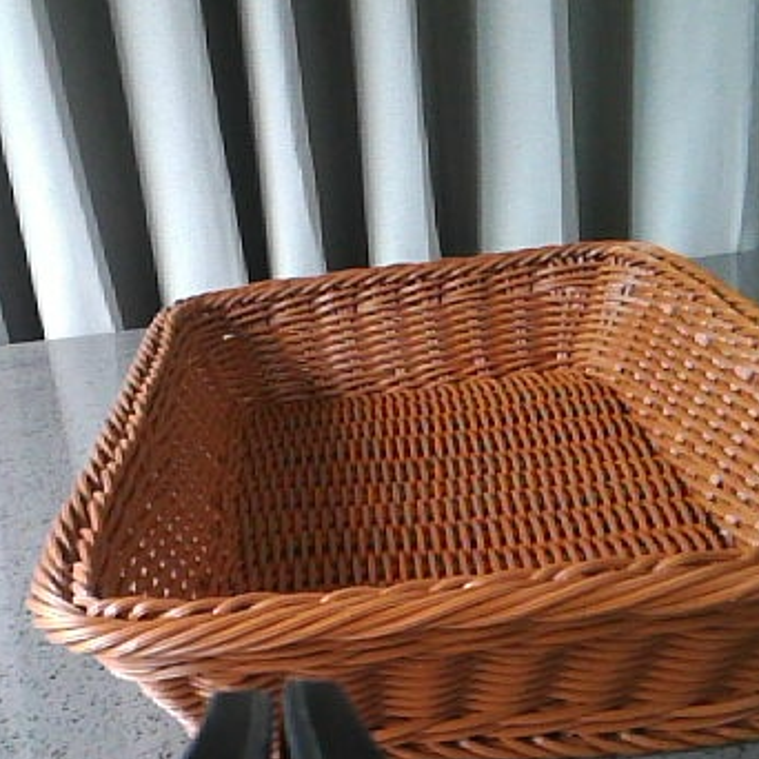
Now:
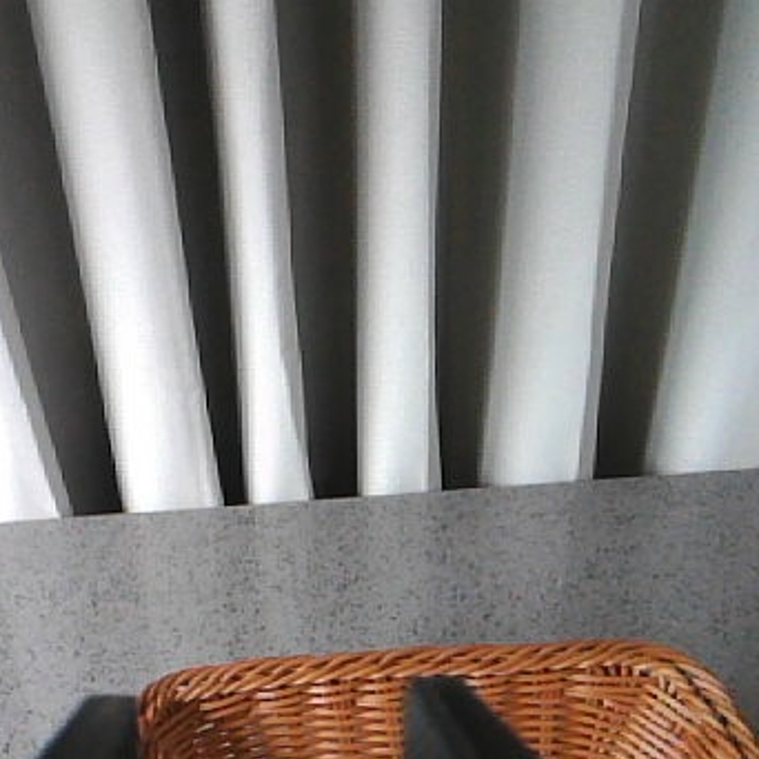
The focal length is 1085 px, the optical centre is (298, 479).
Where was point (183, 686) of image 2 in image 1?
[209, 299]
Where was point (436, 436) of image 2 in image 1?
[437, 242]
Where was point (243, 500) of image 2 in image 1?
hidden
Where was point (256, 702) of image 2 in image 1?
[273, 311]
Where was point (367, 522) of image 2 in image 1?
hidden
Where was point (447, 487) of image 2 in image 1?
hidden
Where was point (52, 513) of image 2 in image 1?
[107, 330]
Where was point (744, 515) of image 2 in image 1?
[714, 276]
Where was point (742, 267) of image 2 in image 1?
[682, 53]
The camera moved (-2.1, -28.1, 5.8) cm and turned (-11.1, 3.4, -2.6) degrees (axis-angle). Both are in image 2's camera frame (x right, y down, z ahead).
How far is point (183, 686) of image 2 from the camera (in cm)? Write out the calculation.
Same point in image 1: (209, 299)
Lens distortion: small
With the camera's turn undone = (209, 299) rotated by (11.1, -3.4, 2.6) degrees = (151, 65)
Shift in y = 65 - 686 = -621 px
Pixels from centre = 65 - 479 = -414 px
Depth = (focal length * move down - pixels from centre * move ahead) / shift = (1085 * (-28.1) - (-414) * 5.8) / (-621) = (-30488.5 - (-2401.2)) / (-621) = -28087.3 / (-621) = 45.2 cm
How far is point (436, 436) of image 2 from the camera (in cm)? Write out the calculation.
Same point in image 1: (437, 242)
Lens distortion: small
With the camera's turn undone = (437, 242) rotated by (11.1, -3.4, 2.6) degrees = (395, 17)
Shift in y = 17 - 436 = -419 px
Pixels from centre = 17 - 479 = -462 px
Depth = (focal length * move down - pixels from centre * move ahead) / shift = (1085 * (-28.1) - (-462) * 5.8) / (-419) = (-30488.5 - (-2679.6)) / (-419) = -27808.9 / (-419) = 66.4 cm
